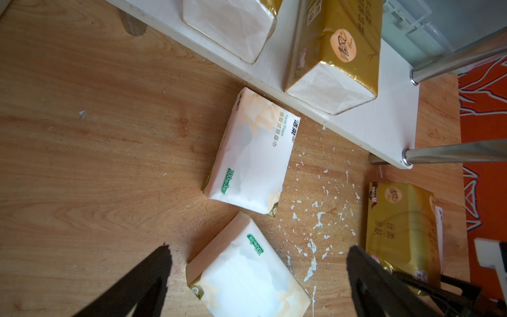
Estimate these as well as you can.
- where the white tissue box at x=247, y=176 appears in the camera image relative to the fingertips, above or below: Above.
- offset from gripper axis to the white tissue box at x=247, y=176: 10 mm left / 28 mm down.
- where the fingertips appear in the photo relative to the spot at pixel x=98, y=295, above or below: Above.
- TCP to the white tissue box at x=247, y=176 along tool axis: 111 mm.
